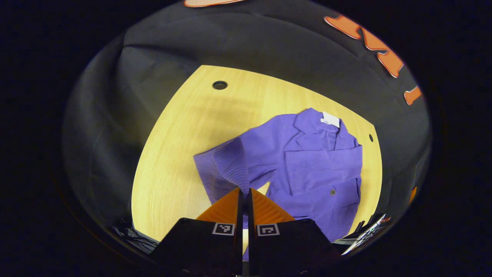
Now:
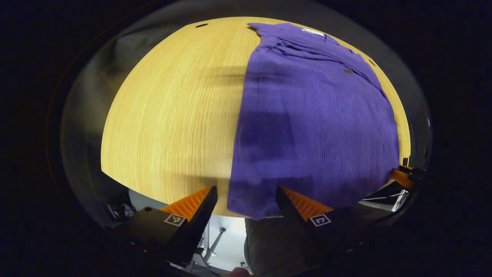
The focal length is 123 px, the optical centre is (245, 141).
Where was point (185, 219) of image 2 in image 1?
on the gripper
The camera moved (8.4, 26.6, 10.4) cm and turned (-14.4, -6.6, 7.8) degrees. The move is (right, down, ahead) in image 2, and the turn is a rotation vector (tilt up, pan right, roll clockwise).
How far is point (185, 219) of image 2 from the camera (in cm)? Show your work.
In image 1: it moves with the camera, so can't triangulate
Estimated depth ≈ 6.6 cm
